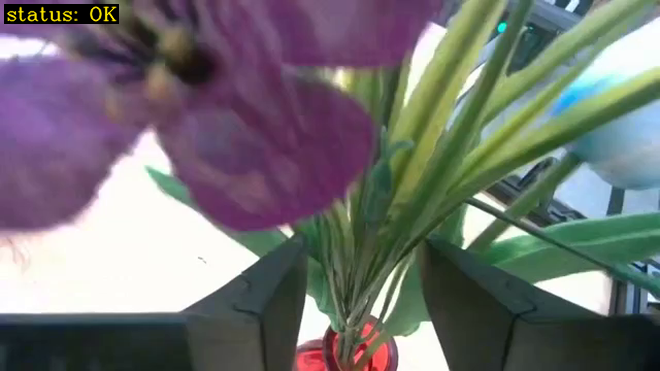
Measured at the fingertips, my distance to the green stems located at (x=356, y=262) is 0.7 centimetres.
